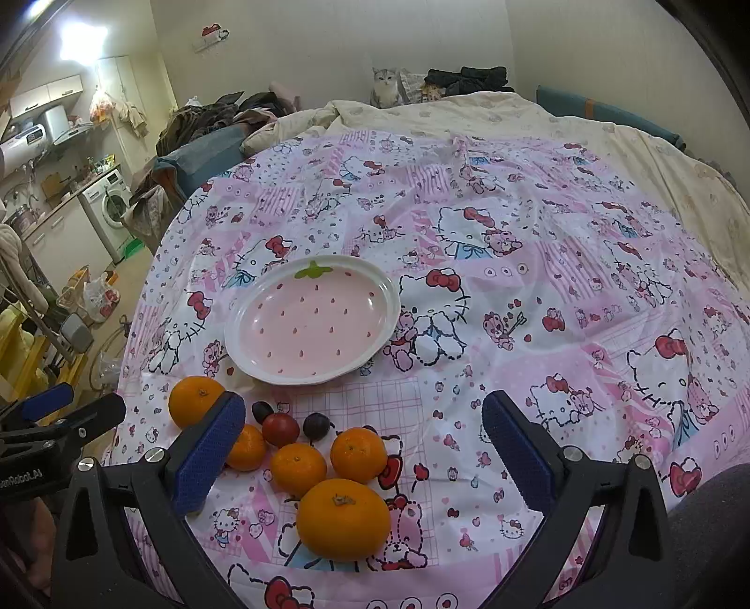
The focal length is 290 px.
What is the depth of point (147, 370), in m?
0.284
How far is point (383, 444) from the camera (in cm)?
20.3
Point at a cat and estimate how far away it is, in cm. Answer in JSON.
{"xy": [386, 86], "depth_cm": 106.1}
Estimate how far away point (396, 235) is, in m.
0.423
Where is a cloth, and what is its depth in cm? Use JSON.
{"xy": [515, 262], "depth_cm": 32.3}
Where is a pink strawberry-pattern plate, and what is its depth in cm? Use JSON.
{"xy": [312, 318], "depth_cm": 34.1}
